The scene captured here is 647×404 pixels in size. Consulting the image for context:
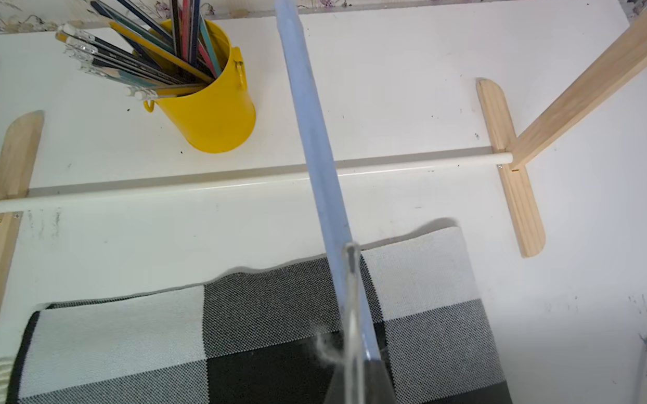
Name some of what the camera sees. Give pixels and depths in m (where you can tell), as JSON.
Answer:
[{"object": "scarf", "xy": [140, 356], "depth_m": 0.365}, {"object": "rack", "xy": [626, 47], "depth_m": 0.229}, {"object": "rack-pointing pale blue hanger", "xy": [312, 128]}]

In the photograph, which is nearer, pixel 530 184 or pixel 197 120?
pixel 197 120

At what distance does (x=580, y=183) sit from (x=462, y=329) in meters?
0.243

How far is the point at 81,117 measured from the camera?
0.468m

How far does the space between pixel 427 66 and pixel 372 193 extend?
0.648 feet

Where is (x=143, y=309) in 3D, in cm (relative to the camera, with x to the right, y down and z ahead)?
(-18.2, 10.2, 39.1)

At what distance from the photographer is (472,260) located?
1.289ft

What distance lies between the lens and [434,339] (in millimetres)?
352

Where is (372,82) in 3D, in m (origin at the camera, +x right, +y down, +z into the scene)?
(0.069, -0.154, 0.468)

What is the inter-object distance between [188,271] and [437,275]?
0.272 meters

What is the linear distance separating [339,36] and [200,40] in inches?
8.00

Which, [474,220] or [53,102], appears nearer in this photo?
[474,220]

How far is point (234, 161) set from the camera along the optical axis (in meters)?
0.443

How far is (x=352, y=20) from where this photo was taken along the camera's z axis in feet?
1.643

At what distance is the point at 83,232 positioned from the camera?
1.400 ft

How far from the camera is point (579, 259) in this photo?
0.387 metres

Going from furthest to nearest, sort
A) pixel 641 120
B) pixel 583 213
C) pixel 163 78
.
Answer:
pixel 641 120, pixel 583 213, pixel 163 78

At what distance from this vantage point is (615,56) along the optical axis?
0.239 meters
